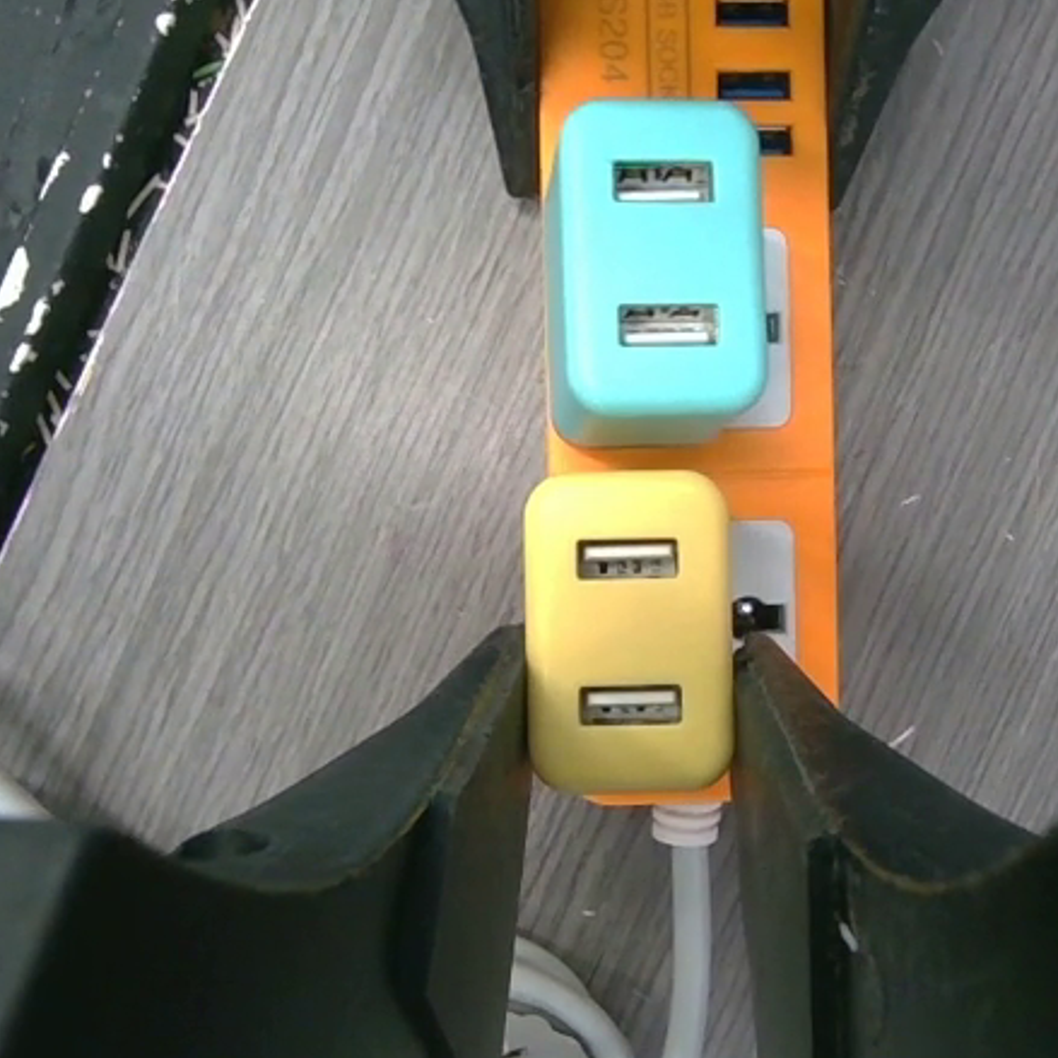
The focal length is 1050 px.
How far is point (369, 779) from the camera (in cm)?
9.1
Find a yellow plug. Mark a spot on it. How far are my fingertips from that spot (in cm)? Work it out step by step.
Where the fingertips would meet: at (626, 655), depth ≈ 14.9 cm
Yellow plug: at (627, 529), depth ≈ 12.9 cm
Ahead = object depth - fingertip depth = 12.9 - 14.9 = -2.0 cm
Right of the fingertips ≈ 0.1 cm
Down from the fingertips ≈ -1.8 cm
Distance = √(ahead² + right² + down²) = √((-2.0)² + 0.1² + (-1.8)²) = 2.7 cm
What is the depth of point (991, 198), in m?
0.207
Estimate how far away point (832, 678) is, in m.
0.174
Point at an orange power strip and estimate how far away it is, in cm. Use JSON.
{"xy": [635, 44], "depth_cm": 17.0}
